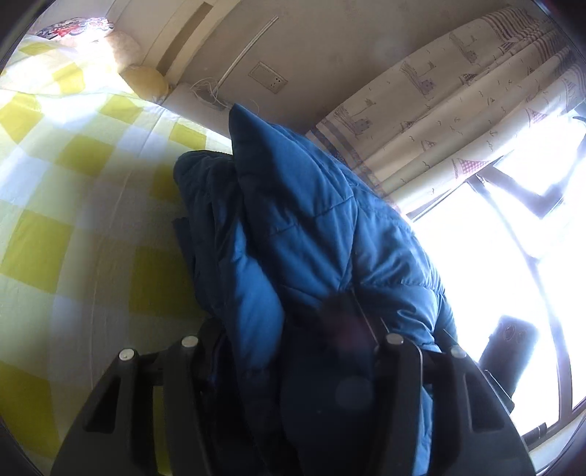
**Give the range difference of the point at (424, 225) relative to the curtain @ (458, 110). Round it.**
My estimate is 49 cm.

**Give the range difference of the point at (413, 70) relative to the point at (129, 151). Round it.**
My estimate is 48 cm.

**Give the range difference of the point at (193, 74) relative to the blue puffer jacket @ (311, 227). Round it.**
My estimate is 59 cm.

**Give the range difference of the point at (169, 152) relative to the point at (345, 340). Round it.**
My estimate is 13 cm.

**How far do you reckon the blue puffer jacket @ (311, 227) is from the curtain @ (458, 110)? Round it.**
It's about 84 cm.

**What's the distance to the point at (244, 359) from the camera position? Round it.**
Depth: 8 cm.

